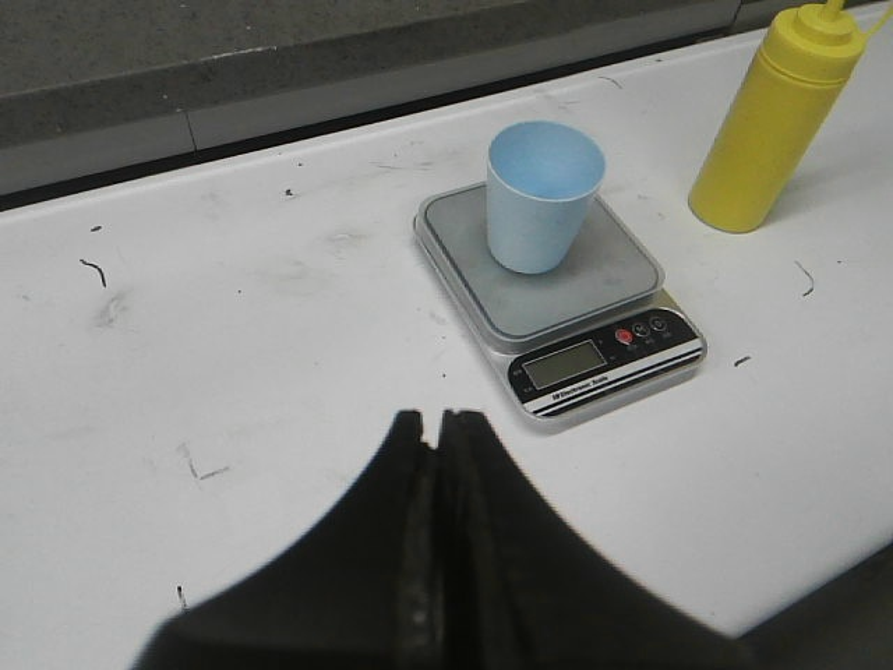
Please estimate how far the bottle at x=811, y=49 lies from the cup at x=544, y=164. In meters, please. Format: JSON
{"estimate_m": 0.184}

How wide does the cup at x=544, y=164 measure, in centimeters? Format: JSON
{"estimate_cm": 6.7}

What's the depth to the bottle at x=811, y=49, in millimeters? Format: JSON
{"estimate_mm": 447}

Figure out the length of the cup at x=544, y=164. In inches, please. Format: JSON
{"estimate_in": 3.9}

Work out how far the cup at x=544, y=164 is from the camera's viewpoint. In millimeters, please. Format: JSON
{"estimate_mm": 463}

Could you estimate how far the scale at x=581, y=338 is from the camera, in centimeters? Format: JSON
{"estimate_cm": 46.6}

